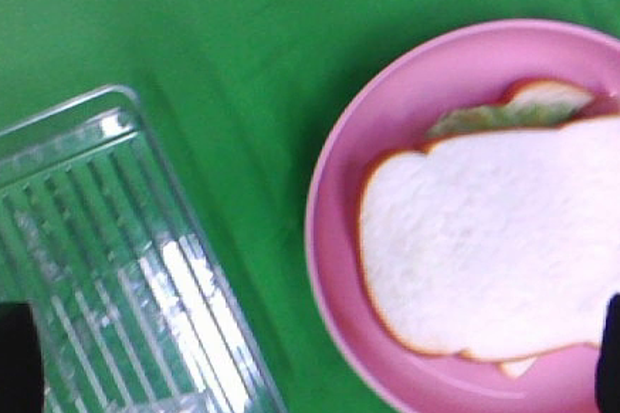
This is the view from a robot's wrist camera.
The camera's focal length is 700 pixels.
fingertip plane to the bread located at (502,236) = 17.9 centimetres
the bread located at (502,236) left/right from fingers = right 8.5 centimetres
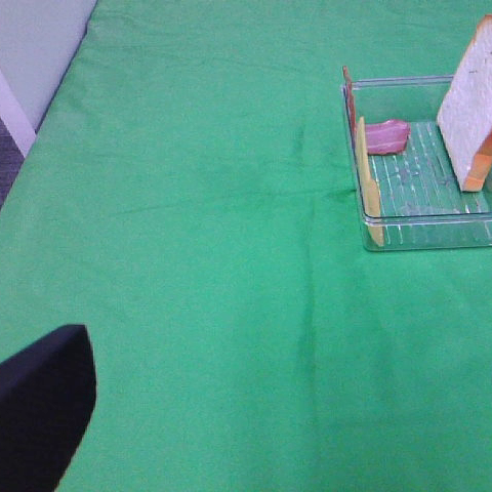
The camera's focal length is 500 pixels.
fingertip plane to the bread located at (479,110) = 34.8 centimetres
the bread located at (479,110) left/right from fingers = right 16.7 centimetres
